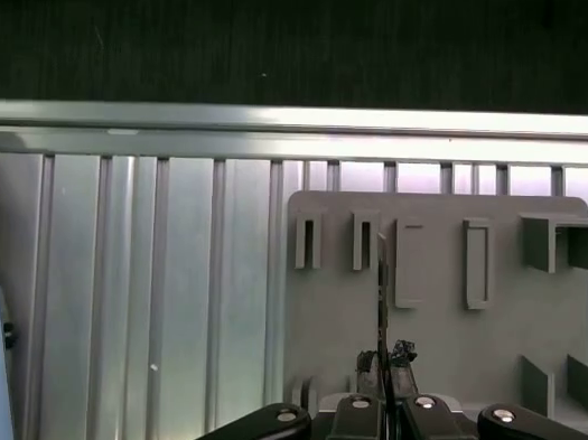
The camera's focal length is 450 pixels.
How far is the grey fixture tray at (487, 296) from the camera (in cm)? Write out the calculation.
Actual size ≈ 20.5 cm
Opposite edges: (287, 306), (587, 313)
Apparent size = sqrt((587 - 287)^2 + (313 - 306)^2) = 300 px
Distance from the camera = focal length * actual size / apparent size = 450 * 20.5 / 300 = 30.8 cm
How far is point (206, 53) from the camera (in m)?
1.116
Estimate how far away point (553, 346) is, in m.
0.300
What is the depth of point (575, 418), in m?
0.267
